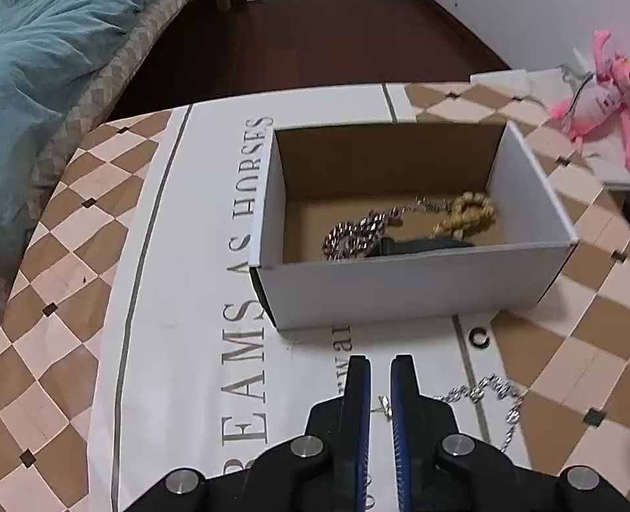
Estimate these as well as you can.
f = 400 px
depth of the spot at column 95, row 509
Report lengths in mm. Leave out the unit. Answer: 188
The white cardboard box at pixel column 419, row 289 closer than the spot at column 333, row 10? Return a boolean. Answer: true
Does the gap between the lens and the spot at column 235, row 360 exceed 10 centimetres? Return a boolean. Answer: true
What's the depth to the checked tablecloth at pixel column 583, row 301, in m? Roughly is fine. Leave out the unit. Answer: 0.25
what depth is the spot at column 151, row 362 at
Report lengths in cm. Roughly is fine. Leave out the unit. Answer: 25
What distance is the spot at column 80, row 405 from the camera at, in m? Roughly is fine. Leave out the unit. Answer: 0.23
